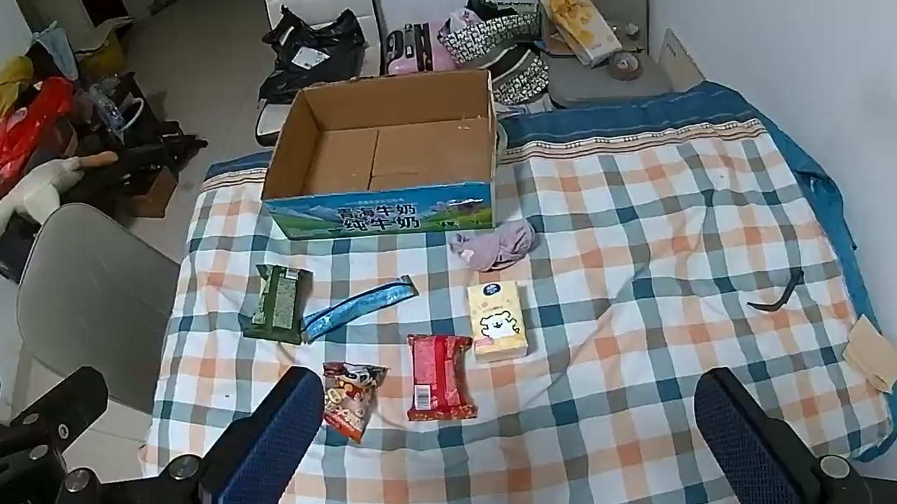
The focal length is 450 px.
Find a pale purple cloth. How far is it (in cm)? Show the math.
Pixel: (494, 249)
Opposite edges: (459, 255), (534, 239)
Size in pixels = sqrt((534 - 459)**2 + (255 - 239)**2) = 77 px
Physical size ~ 10.8 cm
Distance from the camera = focal length * physical size / size in pixels = 450 * 10.8 / 77 = 63.1 cm
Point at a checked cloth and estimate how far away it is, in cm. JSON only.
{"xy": [666, 230], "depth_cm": 63.9}
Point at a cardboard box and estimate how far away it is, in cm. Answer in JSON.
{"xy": [390, 155], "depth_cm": 74.0}
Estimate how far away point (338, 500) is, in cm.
43.0
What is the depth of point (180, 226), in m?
1.562
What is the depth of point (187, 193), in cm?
166.6
